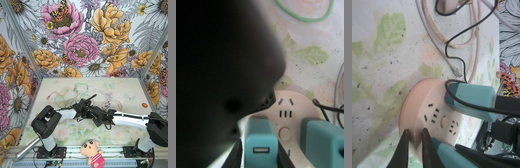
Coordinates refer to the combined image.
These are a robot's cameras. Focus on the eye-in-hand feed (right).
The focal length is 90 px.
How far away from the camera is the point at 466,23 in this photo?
22.1 cm

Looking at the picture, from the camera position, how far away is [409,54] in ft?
0.363

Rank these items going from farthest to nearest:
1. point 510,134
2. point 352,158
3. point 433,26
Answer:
point 510,134 → point 433,26 → point 352,158

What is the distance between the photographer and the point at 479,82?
31.4 centimetres

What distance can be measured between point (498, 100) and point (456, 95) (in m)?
0.037

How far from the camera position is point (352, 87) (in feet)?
0.221

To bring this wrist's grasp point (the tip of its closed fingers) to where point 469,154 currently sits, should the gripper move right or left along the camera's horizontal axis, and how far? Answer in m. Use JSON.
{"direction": "right", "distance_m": 0.050}

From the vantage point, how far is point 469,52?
0.805ft

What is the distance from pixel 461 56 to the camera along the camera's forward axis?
0.707ft

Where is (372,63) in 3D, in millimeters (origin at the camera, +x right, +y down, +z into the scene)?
(-60, -18, 78)

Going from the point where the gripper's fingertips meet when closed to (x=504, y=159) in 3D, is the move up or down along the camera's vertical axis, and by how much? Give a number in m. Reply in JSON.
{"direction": "down", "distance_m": 0.022}

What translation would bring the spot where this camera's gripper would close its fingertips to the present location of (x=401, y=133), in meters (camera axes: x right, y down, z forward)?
(-0.018, 0.004, 0.009)

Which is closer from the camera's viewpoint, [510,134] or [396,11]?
[396,11]

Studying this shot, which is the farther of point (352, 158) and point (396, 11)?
point (396, 11)

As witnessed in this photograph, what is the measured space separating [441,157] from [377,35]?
0.123 m

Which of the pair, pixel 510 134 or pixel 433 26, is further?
pixel 510 134

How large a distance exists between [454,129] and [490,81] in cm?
32.7

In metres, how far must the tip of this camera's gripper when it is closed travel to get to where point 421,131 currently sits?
0.007

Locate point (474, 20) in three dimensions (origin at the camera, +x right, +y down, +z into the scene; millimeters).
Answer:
(92, -147, 253)

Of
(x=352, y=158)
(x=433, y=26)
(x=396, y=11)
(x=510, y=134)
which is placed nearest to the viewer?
(x=352, y=158)

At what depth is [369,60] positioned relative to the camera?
0.076 metres

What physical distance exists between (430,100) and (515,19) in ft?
1.918

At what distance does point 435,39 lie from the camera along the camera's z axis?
0.142m

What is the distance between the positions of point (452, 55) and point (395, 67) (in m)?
0.121

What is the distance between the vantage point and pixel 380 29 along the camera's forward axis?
0.081m

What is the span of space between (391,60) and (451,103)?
0.082m

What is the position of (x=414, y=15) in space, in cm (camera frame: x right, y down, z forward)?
(-2.7, -7.9, 11.1)
